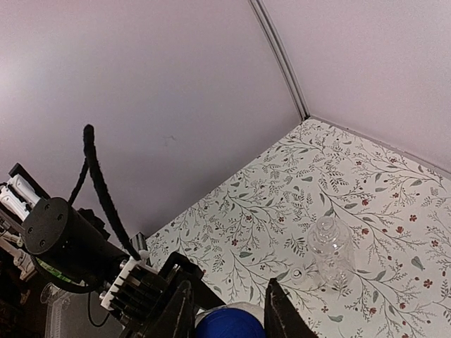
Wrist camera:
Is the bottle at column 329, row 237 positioned to the left or right of the gripper in this frame?
Answer: right
Determine the axial distance between the fingertips and the bottle at column 329, row 237. Answer in cm.
Answer: 17.2 cm
Tell me the horizontal and vertical moves to align the end effector with the blue cap at column 227, row 322. Answer in cm.
Answer: left: 0.1 cm; down: 0.5 cm
How far away from the viewer does the blue cap at column 227, row 322 sit, in cm?
Answer: 8.3 cm
